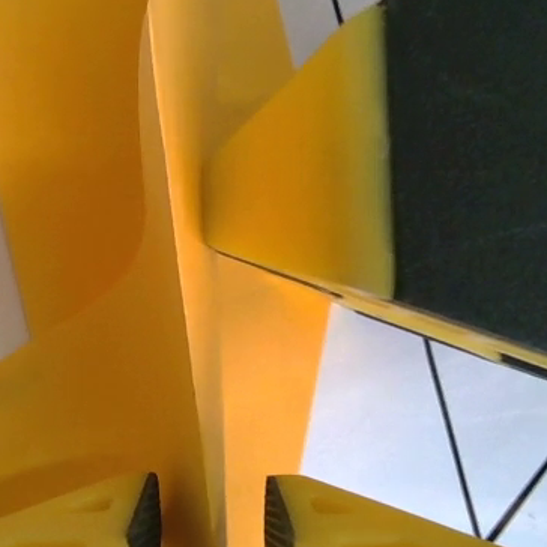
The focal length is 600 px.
Determine the axial distance between the fingertips and the thin orange-yellow paper sheet at (x=169, y=359). I need it in metres. Reply in plain English.
Answer:
0.021 m forward.
Looking at the image, how far left or right of the fingertips is the thin orange-yellow paper sheet at (x=169, y=359), in metres? Reply in plain English.
Answer:
Close to 0.008 m to the left.
How far is the thin orange-yellow paper sheet at (x=169, y=359) from the tool's pointing line, up or down, in the wrist camera image, in metres? Reply in plain English.
Answer:
Roughly 0.012 m up.
